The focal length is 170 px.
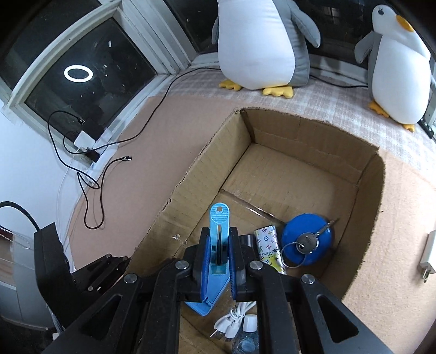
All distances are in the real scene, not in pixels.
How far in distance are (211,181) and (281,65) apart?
22.0cm

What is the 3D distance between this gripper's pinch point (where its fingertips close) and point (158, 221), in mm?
68

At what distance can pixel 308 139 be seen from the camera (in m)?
0.156

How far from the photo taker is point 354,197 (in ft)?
0.458

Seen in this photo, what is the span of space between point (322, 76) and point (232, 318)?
41.7 cm

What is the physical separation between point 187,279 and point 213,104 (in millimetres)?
308

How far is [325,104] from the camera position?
0.210m

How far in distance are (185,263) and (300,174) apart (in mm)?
158

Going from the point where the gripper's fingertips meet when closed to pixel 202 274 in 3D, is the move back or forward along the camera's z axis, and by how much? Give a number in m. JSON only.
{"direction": "back", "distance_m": 0.057}

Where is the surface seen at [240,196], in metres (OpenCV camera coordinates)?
(0.026, 0.008, 0.196)

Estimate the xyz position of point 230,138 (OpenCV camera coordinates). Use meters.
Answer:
(0.014, -0.058, 0.190)

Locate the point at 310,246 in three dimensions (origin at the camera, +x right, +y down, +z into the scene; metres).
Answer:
(0.082, 0.051, 0.128)

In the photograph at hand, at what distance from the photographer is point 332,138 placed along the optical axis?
132 mm

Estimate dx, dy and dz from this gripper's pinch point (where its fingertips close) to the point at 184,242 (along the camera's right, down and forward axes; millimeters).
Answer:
(-44, 30, 71)

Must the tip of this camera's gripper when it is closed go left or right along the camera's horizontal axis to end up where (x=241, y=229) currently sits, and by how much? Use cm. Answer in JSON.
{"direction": "right", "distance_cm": 2.3}

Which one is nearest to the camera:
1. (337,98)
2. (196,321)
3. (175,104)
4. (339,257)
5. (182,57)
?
(339,257)

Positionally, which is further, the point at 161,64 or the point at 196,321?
the point at 161,64

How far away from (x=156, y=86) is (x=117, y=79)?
13.7cm

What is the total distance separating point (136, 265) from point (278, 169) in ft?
0.643

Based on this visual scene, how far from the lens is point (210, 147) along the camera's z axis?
173mm

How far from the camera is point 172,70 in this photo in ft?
1.469

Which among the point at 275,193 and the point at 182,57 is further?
the point at 182,57

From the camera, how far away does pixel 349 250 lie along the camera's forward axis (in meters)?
0.102

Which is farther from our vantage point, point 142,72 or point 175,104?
point 142,72

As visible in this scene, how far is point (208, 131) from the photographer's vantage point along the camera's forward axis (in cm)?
26.9

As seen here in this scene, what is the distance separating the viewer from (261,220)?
176mm

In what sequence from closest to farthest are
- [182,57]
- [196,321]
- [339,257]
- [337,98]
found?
[339,257] → [196,321] → [337,98] → [182,57]
